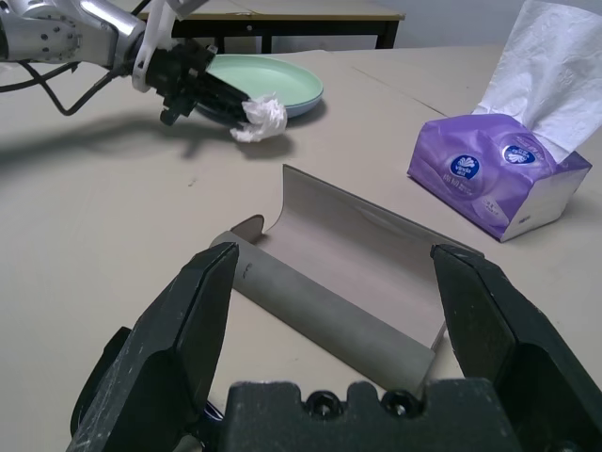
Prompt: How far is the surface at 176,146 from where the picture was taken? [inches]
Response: 15 inches

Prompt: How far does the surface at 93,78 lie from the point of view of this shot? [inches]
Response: 21 inches

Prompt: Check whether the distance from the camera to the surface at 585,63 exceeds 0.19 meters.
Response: yes

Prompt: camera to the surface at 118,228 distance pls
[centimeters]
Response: 28 centimeters

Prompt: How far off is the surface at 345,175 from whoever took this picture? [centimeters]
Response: 38 centimeters

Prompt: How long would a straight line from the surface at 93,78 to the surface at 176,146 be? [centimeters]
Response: 25 centimeters

